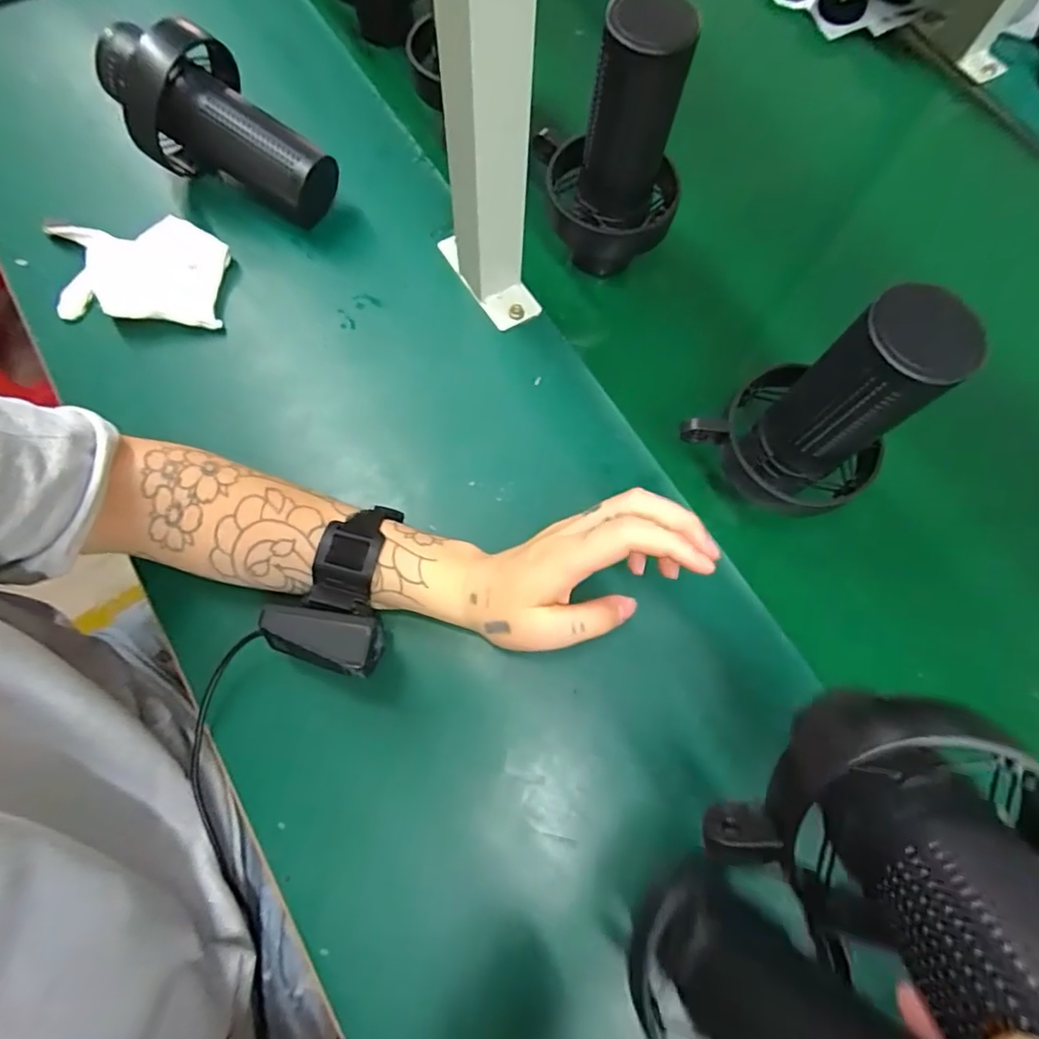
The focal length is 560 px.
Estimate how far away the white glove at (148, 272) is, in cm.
43.1
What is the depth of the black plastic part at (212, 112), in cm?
43.7
